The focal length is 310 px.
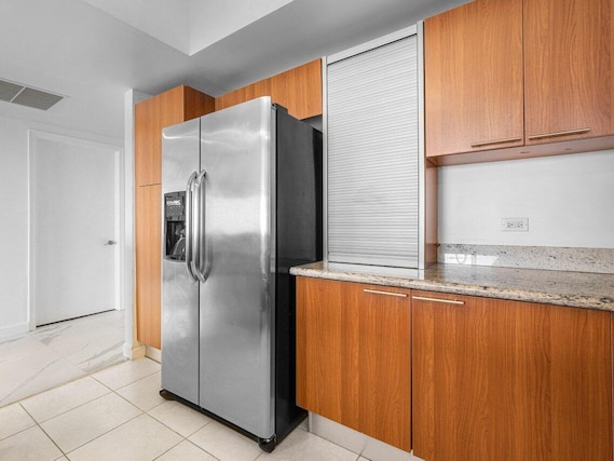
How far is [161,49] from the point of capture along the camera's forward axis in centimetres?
226

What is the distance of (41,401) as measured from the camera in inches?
84.9

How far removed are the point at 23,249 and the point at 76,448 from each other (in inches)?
118

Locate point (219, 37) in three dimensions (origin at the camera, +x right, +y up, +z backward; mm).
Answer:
(-611, 1348, -2142)

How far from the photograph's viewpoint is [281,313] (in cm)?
177

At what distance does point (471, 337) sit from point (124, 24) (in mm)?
2643

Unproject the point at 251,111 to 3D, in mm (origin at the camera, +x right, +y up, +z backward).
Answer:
(-305, 657, -1702)

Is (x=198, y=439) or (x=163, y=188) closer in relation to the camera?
(x=198, y=439)

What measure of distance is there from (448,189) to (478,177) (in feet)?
0.60

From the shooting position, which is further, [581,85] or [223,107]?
[223,107]

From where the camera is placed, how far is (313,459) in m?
1.63

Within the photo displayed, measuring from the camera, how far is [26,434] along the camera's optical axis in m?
1.81

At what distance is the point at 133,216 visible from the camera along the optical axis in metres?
2.92

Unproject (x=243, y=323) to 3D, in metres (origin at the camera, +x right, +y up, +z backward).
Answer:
(-0.36, -0.52, -1.74)

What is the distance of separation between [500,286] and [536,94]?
3.12 feet

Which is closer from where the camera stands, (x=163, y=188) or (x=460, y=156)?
(x=460, y=156)

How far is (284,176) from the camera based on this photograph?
180 cm

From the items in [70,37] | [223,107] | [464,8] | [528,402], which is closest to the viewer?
[528,402]

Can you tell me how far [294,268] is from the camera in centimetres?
179

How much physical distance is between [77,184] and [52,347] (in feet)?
6.85

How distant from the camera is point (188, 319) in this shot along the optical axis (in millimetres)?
1994

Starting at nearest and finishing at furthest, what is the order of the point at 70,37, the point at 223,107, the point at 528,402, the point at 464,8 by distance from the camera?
the point at 528,402 → the point at 464,8 → the point at 70,37 → the point at 223,107

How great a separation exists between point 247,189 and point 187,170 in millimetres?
578
